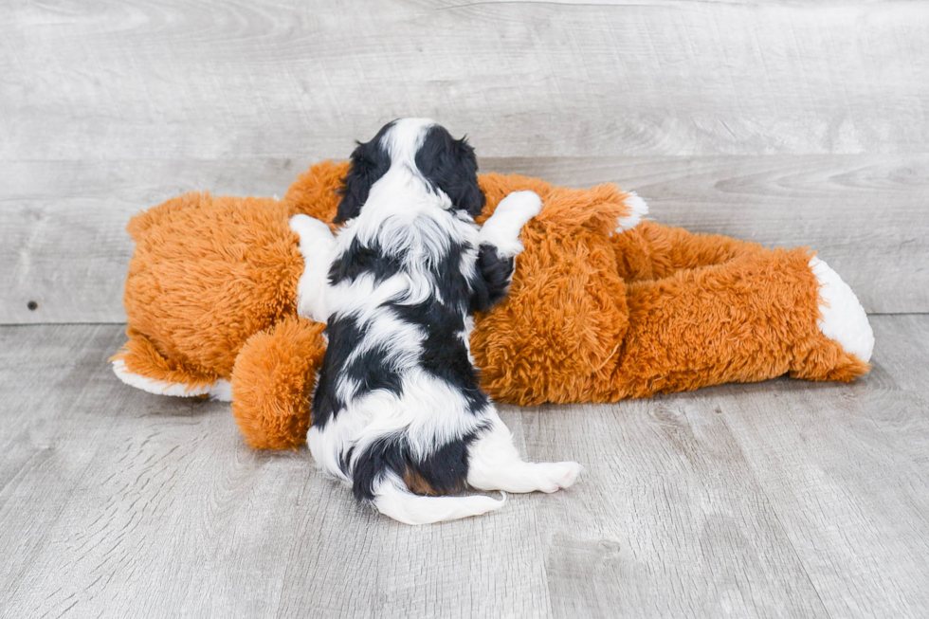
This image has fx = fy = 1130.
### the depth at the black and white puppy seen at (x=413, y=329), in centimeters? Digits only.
81.7

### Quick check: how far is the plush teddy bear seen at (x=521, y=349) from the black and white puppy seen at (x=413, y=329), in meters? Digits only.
0.119

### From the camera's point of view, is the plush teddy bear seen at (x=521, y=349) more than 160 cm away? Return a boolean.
false

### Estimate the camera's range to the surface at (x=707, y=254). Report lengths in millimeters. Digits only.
1002

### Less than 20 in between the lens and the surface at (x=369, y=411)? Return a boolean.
false

